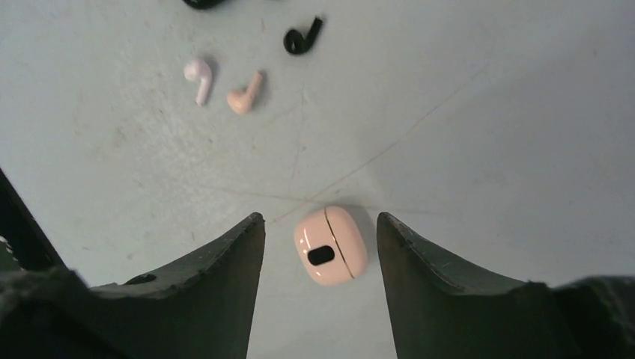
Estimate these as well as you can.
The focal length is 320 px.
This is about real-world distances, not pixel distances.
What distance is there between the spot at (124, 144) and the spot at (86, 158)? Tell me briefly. Roughly 1.4 inches.
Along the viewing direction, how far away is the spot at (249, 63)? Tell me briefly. Around 8.9 inches.
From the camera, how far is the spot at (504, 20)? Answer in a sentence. I'd say 8.1 inches.
